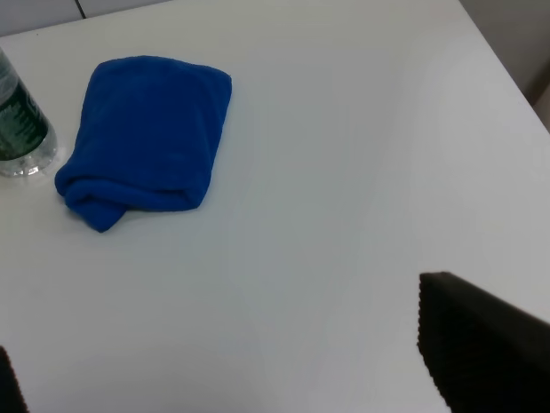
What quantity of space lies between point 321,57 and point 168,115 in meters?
0.158

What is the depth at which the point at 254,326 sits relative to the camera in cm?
32.2

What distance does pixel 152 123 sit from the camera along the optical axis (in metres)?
0.380

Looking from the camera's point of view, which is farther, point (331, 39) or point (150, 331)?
point (331, 39)

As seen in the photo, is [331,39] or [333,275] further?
[331,39]

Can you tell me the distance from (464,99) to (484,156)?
0.061 metres

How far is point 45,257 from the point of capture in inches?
14.25

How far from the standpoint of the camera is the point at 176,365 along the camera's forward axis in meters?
0.311

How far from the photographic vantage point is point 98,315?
1.092ft

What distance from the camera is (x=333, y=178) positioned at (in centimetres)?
38.7

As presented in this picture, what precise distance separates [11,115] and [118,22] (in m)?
0.209

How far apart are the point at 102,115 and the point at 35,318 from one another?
14.6 centimetres

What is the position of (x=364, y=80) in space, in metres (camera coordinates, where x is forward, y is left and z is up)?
(0.448, -0.075, 0.105)

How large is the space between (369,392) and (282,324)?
6.2 centimetres

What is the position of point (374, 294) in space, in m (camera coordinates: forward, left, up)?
(0.329, -0.061, -0.054)

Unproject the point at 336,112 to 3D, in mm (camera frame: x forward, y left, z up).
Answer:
(428, -49, 75)

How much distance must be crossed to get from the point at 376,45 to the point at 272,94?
0.107 meters

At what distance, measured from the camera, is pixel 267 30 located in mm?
499

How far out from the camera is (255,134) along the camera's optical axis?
41.9cm

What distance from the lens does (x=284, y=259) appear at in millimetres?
348
